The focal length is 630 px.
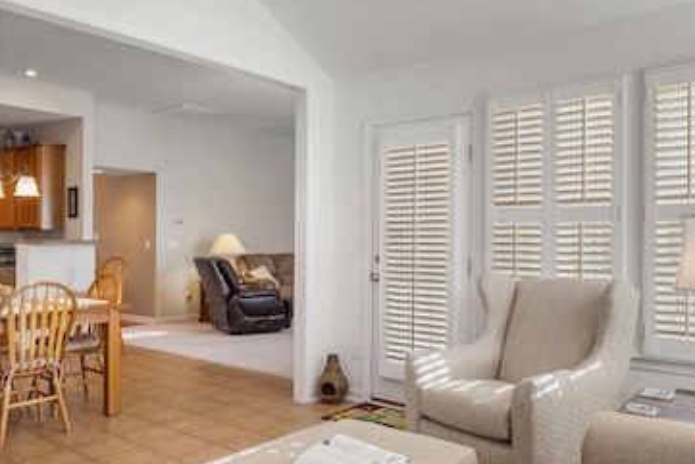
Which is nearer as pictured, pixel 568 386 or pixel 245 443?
pixel 568 386

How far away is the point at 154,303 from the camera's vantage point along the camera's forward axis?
893 centimetres

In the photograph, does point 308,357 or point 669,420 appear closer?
point 669,420

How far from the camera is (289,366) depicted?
5970mm

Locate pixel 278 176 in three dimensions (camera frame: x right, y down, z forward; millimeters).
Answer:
(-1149, -921, 10445)

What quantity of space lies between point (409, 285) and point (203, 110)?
486cm

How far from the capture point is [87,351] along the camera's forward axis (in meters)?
4.40

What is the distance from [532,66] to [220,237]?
6.25 meters

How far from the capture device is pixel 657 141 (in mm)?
3488

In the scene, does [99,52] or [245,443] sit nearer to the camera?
[245,443]

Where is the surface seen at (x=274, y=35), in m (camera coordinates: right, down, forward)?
(-0.52, -1.38, 4.48)

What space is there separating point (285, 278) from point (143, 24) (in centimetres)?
641

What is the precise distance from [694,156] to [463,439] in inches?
75.8

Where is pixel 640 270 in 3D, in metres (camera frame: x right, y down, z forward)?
(1.63, 0.22, 3.55)

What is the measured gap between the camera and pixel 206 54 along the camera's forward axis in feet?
13.1

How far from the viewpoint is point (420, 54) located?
4.43 meters

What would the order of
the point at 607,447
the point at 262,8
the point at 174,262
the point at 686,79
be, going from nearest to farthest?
the point at 607,447
the point at 686,79
the point at 262,8
the point at 174,262

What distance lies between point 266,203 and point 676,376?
7.61 metres

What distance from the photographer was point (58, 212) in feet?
24.9

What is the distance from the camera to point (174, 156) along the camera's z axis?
8894 mm

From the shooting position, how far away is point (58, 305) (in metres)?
3.88

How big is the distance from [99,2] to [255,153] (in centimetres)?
668

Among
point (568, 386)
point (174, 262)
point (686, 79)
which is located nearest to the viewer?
point (568, 386)
